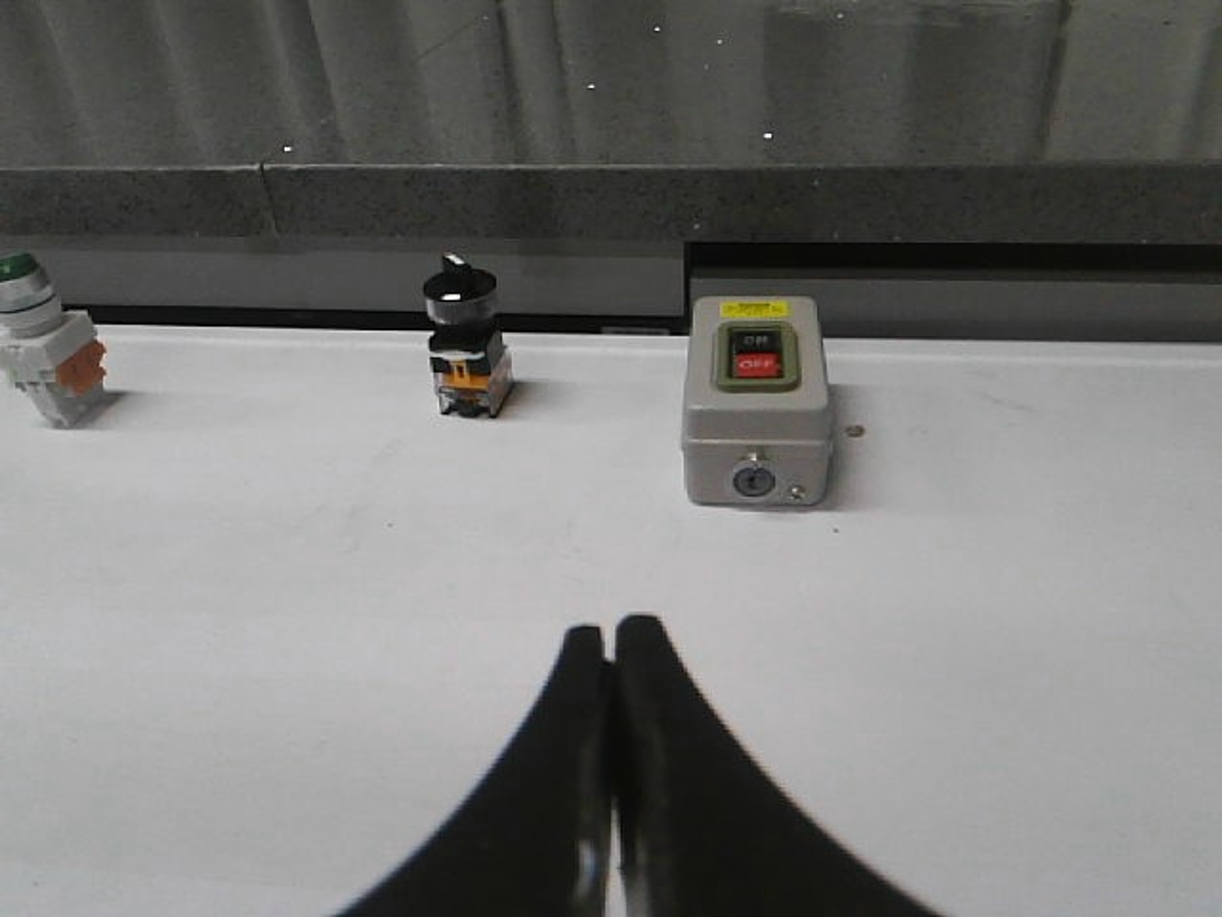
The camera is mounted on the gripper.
How wide is the switch box @ (757, 402) from the gripper's point of view in centimetres? Return JSON.

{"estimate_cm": 5.6}

What's the distance from my viewpoint to the switch box @ (757, 402) in centimetres? Return JSON.

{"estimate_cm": 36.3}

